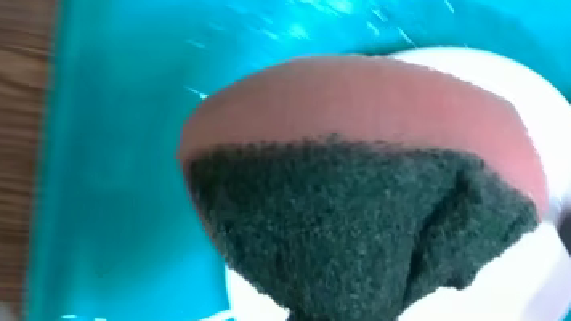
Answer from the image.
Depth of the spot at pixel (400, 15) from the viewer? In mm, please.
234 mm

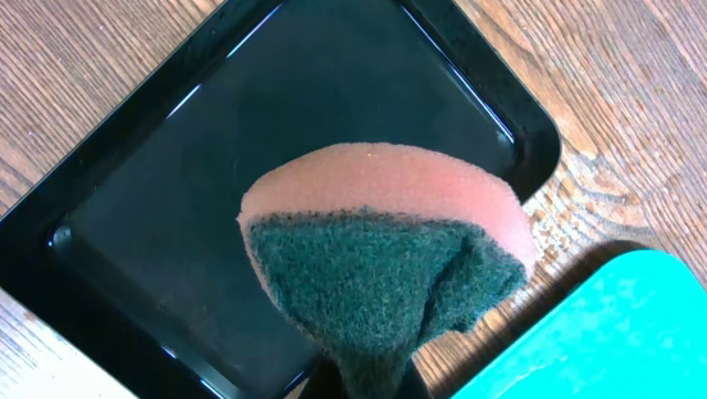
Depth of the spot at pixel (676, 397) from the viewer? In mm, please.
299 mm

